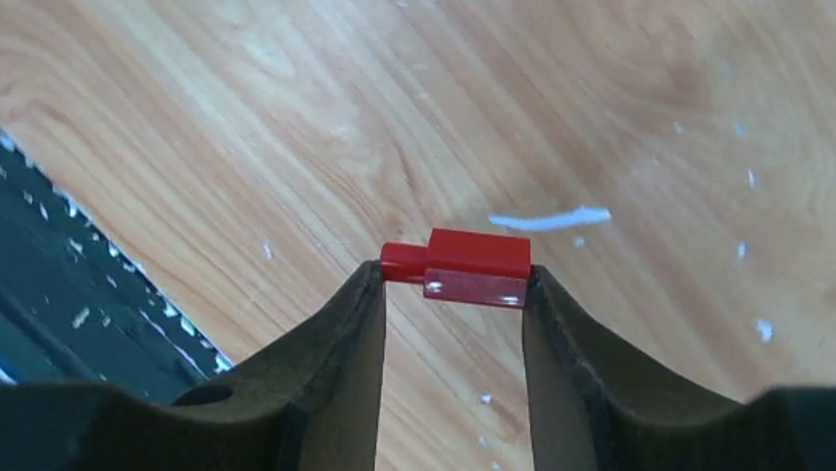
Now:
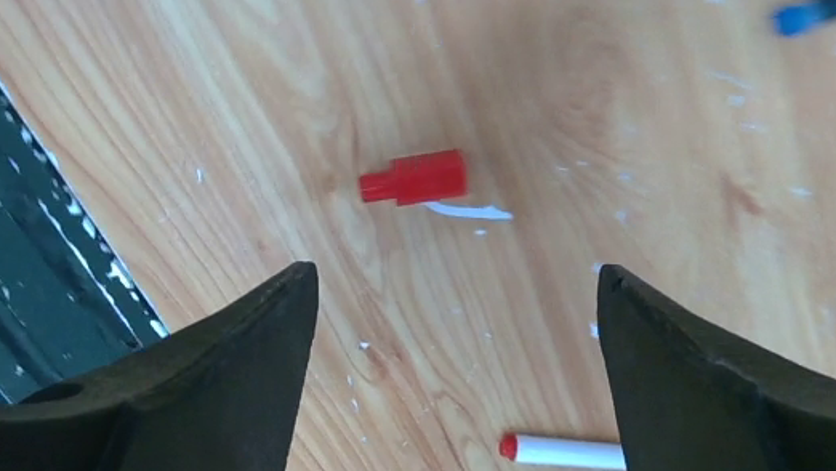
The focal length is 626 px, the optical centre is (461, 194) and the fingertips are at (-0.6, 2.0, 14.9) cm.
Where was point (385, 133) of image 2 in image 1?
[436, 157]
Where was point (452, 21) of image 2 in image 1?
[471, 10]
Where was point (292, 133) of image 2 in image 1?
[342, 183]
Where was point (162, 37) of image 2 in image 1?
[196, 123]
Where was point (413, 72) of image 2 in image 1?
[445, 78]
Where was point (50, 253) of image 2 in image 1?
[164, 361]
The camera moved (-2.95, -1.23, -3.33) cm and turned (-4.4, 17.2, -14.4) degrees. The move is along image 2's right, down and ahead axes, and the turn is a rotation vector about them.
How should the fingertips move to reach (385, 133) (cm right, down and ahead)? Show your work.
Match in image 1: (436, 157)
Lens distortion: small
Corrected for the turn = (436, 157) rotated by (4.4, -17.2, 14.4) degrees = (258, 75)
Parallax in x = 258 - 385 = -127 px
Pixels from centre = 258 - 461 = -203 px
Depth = (focal length · move right - pixels from centre · move ahead) / parallax = (626 · (-2.95) - (-203) · (-3.33)) / (-127) = (-1846.7 - 675.99) / (-127) = -2522.69 / (-127) = 19.9 cm
Right of the camera = (x - centre x) · depth / focal length = (385 - 461) · 19.9 / 626 = -2.4 cm
Down from the camera = (y - centre y) · depth / focal length = (133 - 194) · 19.9 / 626 = -1.9 cm
From the fingertips = (right, down, depth) - fingertips = (-2.4, -1.9, 19.9) - (-0.6, 2.0, 14.9) = (-1.8, -3.9, 5.0) cm
Would closing now pinch that exact spot? no
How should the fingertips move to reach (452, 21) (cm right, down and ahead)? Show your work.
Match in image 1: (471, 10)
Lens distortion: small
Corrected for the turn = (471, 10) rotated by (4.4, -17.2, 14.4) degrees = (334, -65)
Parallax in x = 334 - 452 = -118 px
Pixels from centre = 334 - 461 = -127 px
Depth = (focal length · move right - pixels from centre · move ahead) / parallax = (626 · (-2.95) - (-127) · (-3.33)) / (-118) = (-1846.7 - 422.91) / (-118) = -2269.61 / (-118) = 19.2 cm
Right of the camera = (x - centre x) · depth / focal length = (452 - 461) · 19.2 / 626 = -0.3 cm
Down from the camera = (y - centre y) · depth / focal length = (21 - 194) · 19.2 / 626 = -5.3 cm
From the fingertips = (right, down, depth) - fingertips = (-0.3, -5.3, 19.2) - (-0.6, 2.0, 14.9) = (0.3, -7.3, 4.3) cm
Would closing now pinch that exact spot? no
